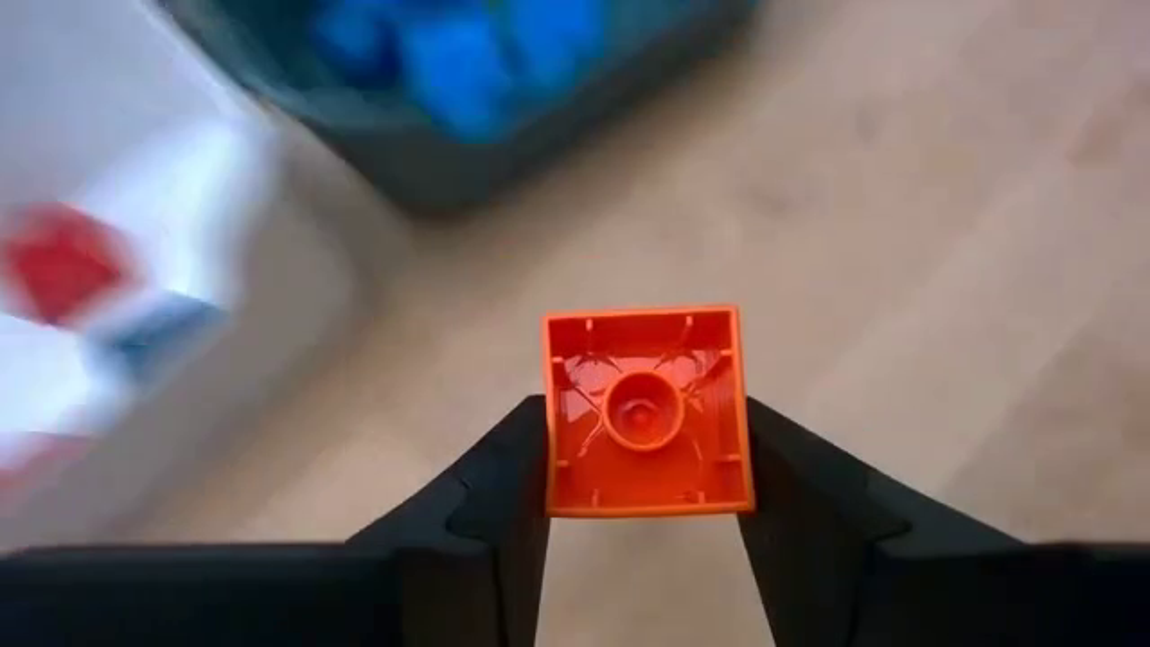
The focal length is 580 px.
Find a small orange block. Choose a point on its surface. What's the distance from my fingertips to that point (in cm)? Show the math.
Where the fingertips would meet: at (634, 430), depth ≈ 11.0 cm
Small orange block: at (649, 459), depth ≈ 9.3 cm
Forward = object depth - fingertip depth = 9.3 - 11.0 = -1.7 cm
Right of the fingertips ≈ 0.1 cm
Down from the fingertips ≈ 0.2 cm
Distance = sqrt(forward^2 + right^2 + down^2) = sqrt((-1.7)^2 + 0.1^2 + 0.2^2) = 1.7 cm
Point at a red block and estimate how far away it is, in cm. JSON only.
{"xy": [61, 257], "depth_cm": 21.6}
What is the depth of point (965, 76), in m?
0.218
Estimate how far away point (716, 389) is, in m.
0.095
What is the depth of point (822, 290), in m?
0.196
